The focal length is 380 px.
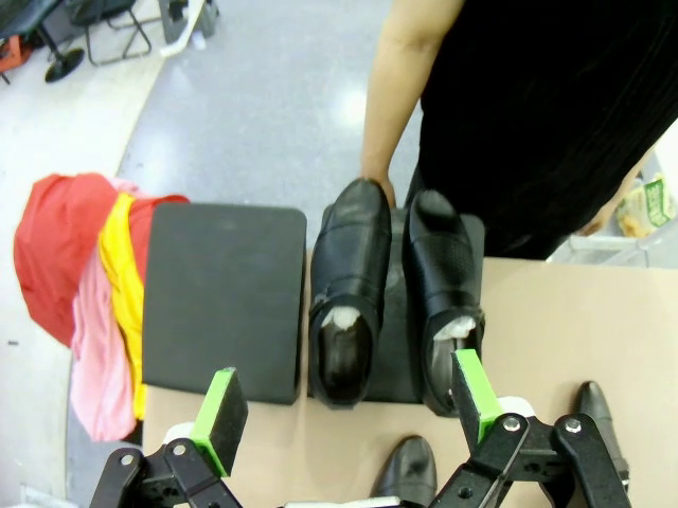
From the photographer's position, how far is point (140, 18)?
2154 millimetres

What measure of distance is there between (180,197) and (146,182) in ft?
3.565

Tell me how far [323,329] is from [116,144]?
76.03 inches

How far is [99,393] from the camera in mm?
902

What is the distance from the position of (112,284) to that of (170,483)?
34.25 inches

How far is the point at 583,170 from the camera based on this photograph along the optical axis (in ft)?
1.407

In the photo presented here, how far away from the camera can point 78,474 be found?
120.1 centimetres

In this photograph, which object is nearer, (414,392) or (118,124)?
(414,392)

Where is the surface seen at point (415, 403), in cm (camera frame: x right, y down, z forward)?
(9.5, 18.1, 45.8)

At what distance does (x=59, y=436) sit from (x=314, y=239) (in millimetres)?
1471

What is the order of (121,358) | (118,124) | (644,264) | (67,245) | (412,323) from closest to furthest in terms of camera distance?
(412,323)
(67,245)
(121,358)
(644,264)
(118,124)

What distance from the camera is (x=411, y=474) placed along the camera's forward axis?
44.8cm

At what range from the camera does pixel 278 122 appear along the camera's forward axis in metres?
1.789

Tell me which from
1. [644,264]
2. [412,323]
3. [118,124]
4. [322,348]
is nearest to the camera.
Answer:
[322,348]

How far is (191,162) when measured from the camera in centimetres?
171.1

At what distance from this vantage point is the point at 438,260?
0.421 m

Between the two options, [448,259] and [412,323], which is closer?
[448,259]

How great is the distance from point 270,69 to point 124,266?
1590 mm

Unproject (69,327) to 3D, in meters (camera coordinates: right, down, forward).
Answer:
(-0.733, 0.180, 0.844)

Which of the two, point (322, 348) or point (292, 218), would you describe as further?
point (292, 218)

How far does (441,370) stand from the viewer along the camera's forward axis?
0.398 metres

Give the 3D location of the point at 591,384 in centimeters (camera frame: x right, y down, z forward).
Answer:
(39.3, 19.5, 49.1)

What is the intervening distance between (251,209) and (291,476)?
1.224ft
